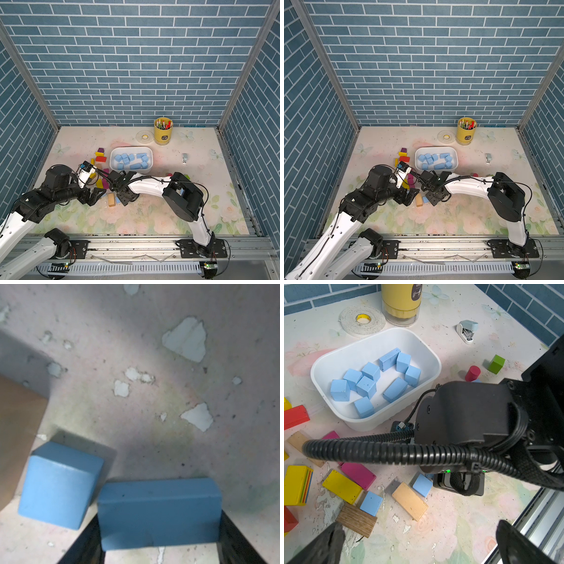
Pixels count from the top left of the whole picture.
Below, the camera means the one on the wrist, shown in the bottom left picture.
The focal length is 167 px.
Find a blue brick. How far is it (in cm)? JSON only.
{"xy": [159, 506], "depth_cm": 8.0}
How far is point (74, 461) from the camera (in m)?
0.078
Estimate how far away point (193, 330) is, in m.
0.078
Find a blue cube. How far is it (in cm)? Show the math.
Location: (61, 483)
Endpoints: (26, 474), (91, 496)
Apparent span = sqrt((91 - 26)**2 + (496 - 474)**2) = 69 px
Actual span ~ 3.0 cm
Distance from the camera = focal length * actual span / apparent span = 167 * 3.0 / 69 = 7.3 cm
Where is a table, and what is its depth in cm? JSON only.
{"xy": [251, 382], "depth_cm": 8.6}
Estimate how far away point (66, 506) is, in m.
0.078
